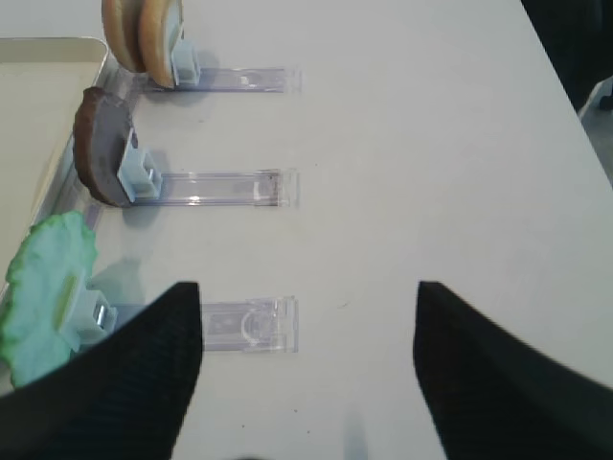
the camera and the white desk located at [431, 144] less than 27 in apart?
yep
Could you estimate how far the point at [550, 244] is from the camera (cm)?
35.9 cm
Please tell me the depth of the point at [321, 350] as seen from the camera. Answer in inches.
11.8 in
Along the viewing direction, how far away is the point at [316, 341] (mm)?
304 mm
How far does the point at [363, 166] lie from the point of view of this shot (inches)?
15.8 in
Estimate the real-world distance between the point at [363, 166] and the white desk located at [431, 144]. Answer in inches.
2.8 in
